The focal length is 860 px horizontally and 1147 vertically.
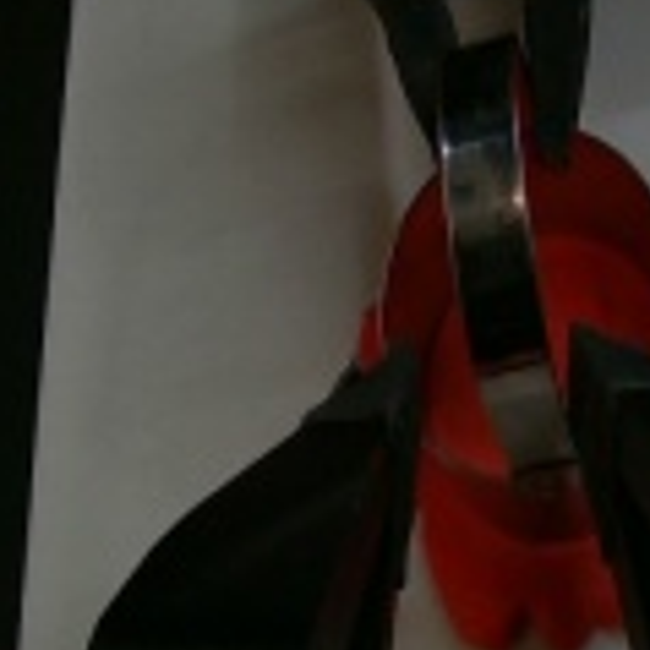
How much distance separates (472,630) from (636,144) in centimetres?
10.2

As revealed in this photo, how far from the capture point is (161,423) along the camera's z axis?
232 millimetres

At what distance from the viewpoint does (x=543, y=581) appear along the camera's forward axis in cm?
17.0

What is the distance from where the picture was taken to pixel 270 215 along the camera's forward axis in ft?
0.799

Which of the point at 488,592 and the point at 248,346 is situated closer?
the point at 488,592

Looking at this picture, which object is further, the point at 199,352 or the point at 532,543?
the point at 199,352

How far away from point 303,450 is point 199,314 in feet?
0.456

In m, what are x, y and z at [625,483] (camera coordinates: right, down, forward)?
(0.040, 0.016, 0.111)

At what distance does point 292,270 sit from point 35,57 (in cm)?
12.6

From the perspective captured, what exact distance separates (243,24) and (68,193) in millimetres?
67

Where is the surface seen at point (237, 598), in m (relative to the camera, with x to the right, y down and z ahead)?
(-0.008, 0.018, 0.079)

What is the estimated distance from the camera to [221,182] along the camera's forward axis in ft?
0.833

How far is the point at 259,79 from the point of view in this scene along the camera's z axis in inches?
10.37

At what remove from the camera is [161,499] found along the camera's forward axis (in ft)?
0.734

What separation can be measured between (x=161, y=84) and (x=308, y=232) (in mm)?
73

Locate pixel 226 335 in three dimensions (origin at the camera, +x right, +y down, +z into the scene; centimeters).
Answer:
(-2.5, 0.2, 23.4)

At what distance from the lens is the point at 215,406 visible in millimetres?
227

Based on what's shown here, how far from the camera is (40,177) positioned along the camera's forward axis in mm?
281

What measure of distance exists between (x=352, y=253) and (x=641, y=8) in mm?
95

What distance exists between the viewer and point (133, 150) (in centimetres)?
27.0

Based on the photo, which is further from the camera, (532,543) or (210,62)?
(210,62)
